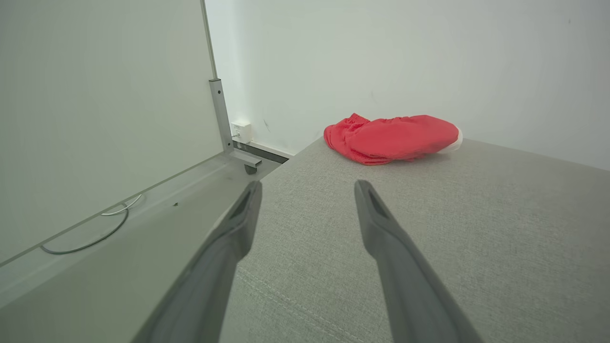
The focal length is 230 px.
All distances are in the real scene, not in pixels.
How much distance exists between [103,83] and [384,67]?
801 mm

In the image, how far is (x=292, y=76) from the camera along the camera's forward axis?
85.5 centimetres

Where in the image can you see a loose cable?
(106,237)

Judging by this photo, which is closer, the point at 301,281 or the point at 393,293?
the point at 393,293

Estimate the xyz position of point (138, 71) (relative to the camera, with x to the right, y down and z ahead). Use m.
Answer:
(-0.505, -0.335, 0.673)

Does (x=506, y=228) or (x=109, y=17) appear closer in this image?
(x=506, y=228)

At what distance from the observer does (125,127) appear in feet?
2.253

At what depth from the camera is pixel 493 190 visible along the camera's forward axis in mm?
312

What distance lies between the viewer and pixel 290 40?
2.616 feet

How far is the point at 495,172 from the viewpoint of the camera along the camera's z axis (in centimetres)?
34.8

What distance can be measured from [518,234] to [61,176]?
0.966 metres

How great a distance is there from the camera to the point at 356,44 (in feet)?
2.272

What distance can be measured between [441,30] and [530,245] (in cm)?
57.4

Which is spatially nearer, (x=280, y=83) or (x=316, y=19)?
(x=316, y=19)

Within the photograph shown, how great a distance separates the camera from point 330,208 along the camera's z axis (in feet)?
1.009

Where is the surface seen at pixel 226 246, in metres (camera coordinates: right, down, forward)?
(-0.026, 0.021, 0.075)

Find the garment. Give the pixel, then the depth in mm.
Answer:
[393, 137], 374 mm

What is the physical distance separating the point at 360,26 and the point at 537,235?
2.209 feet

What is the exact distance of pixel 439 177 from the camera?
1.125ft
